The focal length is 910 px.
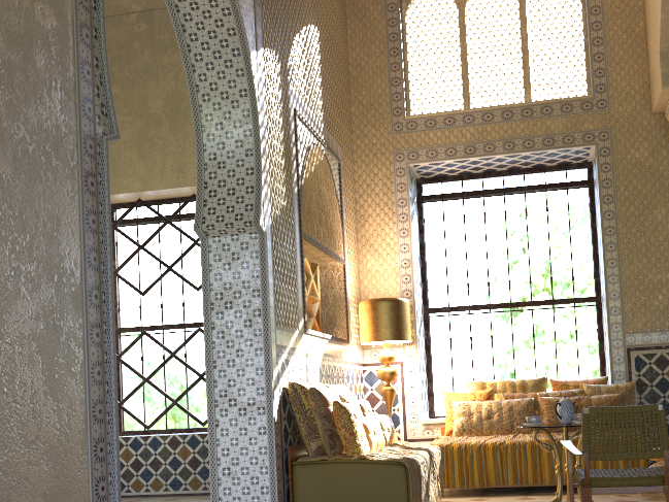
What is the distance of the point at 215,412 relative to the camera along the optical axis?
30.1 feet

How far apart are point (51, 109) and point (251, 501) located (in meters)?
4.89

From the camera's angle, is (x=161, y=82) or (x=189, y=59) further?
(x=161, y=82)

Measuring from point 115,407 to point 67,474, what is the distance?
2.19ft

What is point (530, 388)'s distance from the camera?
13093mm

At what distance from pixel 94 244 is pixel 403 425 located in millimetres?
8737

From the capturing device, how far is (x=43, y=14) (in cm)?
549

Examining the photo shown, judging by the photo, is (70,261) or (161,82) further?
(161,82)

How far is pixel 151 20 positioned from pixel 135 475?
7487 mm

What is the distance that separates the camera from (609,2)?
45.9 ft

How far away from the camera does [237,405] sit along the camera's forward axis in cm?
913

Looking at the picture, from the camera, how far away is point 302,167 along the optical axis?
36.8ft

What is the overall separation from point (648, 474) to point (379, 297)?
7.31m

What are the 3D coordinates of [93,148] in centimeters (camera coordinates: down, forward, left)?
(-63, 589, 152)

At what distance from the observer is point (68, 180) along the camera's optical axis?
18.2 feet

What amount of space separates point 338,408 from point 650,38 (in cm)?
758

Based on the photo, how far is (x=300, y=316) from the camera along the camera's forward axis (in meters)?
10.5

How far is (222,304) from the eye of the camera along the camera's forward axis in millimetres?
9328

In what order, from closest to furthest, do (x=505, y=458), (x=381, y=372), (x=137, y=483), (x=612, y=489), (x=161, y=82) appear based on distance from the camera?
1. (x=612, y=489)
2. (x=505, y=458)
3. (x=381, y=372)
4. (x=137, y=483)
5. (x=161, y=82)

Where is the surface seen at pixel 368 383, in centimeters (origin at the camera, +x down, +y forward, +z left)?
(204, 1390, -52)

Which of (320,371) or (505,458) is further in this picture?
(505,458)

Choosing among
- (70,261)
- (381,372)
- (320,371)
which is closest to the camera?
(70,261)

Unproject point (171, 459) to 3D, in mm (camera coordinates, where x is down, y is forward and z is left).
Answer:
(3332, 14422, 2615)
